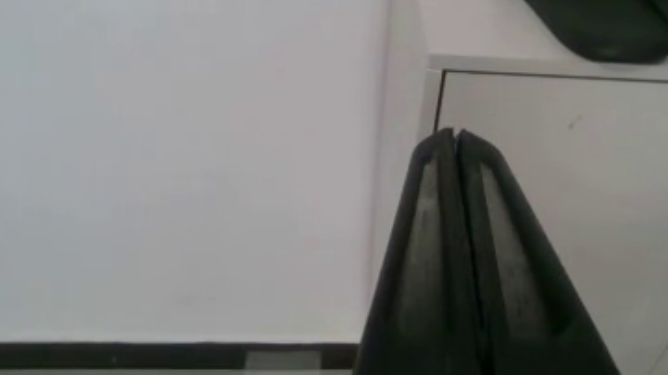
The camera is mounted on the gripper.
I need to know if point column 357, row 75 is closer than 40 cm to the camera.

Nope

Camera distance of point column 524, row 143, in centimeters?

33.3 cm

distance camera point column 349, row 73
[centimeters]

61.1 cm

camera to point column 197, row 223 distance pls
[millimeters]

751 mm

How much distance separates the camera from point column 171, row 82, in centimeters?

62.8 cm

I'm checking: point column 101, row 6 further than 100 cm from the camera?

Nope

